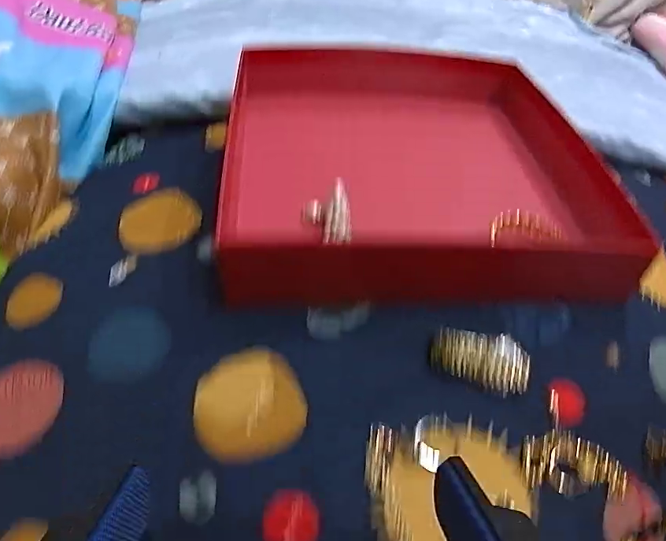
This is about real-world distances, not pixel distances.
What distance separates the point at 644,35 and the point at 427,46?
32.03 inches

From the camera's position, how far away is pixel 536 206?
0.32 m

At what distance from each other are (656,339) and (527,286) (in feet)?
0.31

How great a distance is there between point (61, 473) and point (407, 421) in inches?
5.64

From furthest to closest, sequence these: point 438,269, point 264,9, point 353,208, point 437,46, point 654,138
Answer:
point 264,9 > point 437,46 > point 654,138 > point 353,208 > point 438,269

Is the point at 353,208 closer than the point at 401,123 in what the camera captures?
Yes

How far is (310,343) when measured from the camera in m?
0.22

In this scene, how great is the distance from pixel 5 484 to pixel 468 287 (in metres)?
0.23

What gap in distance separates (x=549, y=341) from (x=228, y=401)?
162 millimetres

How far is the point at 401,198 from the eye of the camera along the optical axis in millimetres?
311

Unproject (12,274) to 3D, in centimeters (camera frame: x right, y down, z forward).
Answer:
(-19.8, -0.4, 25.4)

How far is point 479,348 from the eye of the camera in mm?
211

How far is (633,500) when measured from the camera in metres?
0.16

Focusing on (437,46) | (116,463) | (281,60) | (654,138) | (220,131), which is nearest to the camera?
(116,463)

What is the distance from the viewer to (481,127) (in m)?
0.39

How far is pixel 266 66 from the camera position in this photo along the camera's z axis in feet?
1.24

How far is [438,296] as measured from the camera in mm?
238

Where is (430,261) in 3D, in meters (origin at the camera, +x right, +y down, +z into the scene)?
(0.045, -0.005, 0.221)

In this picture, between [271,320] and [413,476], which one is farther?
[271,320]

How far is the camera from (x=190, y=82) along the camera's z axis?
1.371 feet

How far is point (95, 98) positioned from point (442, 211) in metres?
0.32

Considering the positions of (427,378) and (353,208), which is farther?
(353,208)

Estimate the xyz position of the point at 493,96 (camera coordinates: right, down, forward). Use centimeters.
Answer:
(15.0, -16.4, 41.3)
